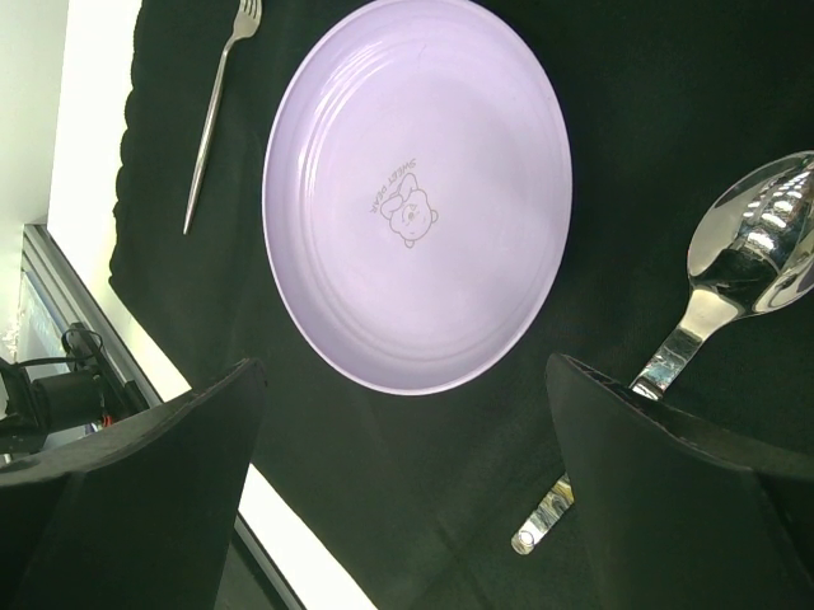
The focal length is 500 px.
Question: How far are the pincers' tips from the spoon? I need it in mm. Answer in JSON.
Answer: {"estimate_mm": 144}

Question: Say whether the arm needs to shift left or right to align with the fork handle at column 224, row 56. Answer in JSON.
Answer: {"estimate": "left"}

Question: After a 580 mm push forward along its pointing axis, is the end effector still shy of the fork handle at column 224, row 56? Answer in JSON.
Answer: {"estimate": false}

